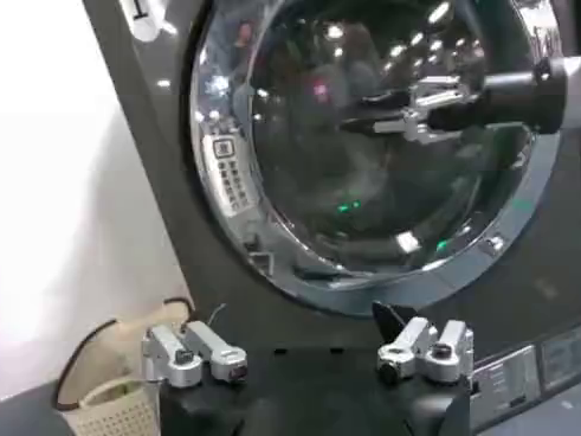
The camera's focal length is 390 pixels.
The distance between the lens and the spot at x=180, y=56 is 48.5 centimeters.
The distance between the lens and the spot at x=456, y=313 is 63.5 centimeters.
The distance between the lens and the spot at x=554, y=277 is 67.6 centimeters.
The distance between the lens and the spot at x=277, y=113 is 51.8 centimeters.
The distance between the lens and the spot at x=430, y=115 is 36.4 centimeters.
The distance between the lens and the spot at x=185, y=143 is 50.5 centimeters.
